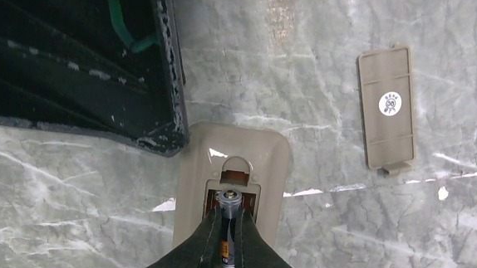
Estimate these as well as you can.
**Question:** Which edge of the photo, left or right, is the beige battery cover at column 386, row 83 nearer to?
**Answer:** right

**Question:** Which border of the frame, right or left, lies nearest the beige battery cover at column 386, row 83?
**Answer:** right

